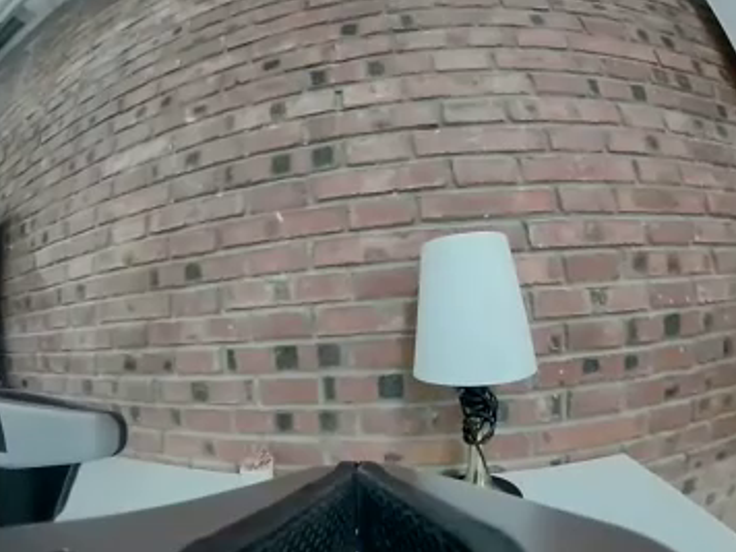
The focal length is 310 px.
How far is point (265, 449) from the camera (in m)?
0.551
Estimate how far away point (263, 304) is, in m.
0.551
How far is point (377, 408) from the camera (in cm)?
51.9
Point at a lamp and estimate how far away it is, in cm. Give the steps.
Location: (474, 315)
Edge pixels: (416, 358), (534, 358)
Apparent size = 534 - 416 = 118 px
Actual size ~ 14.0 cm
Depth = focal length * actual size / apparent size = 310 * 14.0 / 118 = 36.8 cm
